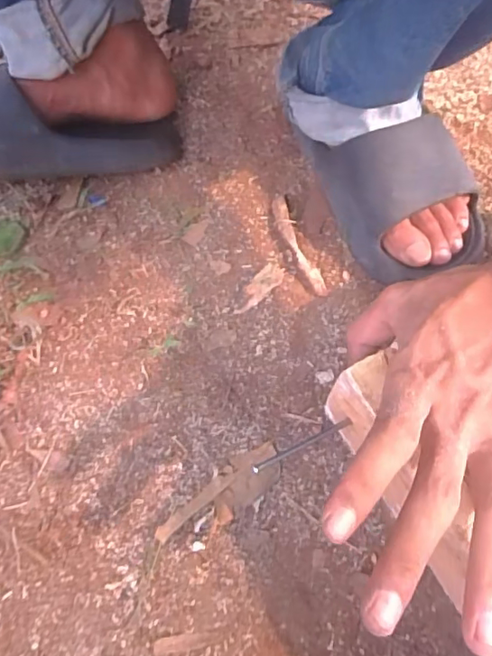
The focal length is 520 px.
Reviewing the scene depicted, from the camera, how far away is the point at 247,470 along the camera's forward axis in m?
0.360

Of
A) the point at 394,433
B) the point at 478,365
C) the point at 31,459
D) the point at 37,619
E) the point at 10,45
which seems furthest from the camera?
the point at 10,45

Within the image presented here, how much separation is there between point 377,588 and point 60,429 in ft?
0.851

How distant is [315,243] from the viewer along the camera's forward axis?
1.484ft

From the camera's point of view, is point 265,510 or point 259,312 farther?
point 259,312

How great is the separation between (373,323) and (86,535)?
0.232 m

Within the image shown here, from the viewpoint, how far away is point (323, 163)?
0.460 metres

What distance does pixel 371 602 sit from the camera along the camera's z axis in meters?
0.197

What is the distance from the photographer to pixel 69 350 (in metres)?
0.411

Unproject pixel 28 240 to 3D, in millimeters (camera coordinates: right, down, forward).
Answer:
(-190, -77, 458)

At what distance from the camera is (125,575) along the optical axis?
13.23 inches

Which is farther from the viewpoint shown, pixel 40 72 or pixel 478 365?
pixel 40 72

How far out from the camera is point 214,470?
0.363m

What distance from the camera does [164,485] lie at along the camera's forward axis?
1.183 feet

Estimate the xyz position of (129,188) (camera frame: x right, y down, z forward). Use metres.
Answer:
(-0.108, -0.130, 0.485)

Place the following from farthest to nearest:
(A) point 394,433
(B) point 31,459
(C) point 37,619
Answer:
(B) point 31,459 > (C) point 37,619 > (A) point 394,433

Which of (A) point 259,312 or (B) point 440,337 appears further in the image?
(A) point 259,312

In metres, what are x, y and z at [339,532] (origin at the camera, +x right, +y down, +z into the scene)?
(0.036, 0.078, 0.199)

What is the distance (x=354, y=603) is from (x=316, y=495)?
0.221ft

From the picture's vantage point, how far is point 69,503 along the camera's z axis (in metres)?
0.357

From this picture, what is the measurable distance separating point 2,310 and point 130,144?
177mm

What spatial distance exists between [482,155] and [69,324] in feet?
1.337

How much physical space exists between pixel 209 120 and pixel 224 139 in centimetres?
2.9
